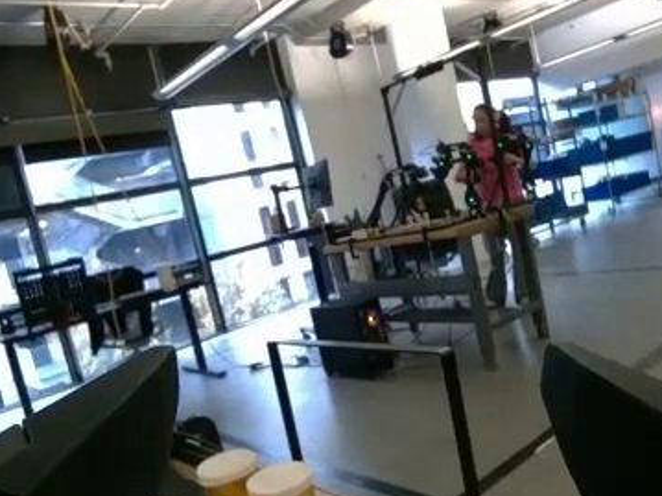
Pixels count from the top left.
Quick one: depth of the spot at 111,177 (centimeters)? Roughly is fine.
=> 441 centimeters
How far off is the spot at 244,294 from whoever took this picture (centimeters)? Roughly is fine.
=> 443 centimeters
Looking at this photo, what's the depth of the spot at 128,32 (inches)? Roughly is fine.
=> 170 inches
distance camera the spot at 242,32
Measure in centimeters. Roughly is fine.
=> 438 centimeters
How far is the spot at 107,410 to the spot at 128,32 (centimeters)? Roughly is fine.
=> 475 centimeters
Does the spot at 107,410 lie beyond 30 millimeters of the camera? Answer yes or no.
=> yes
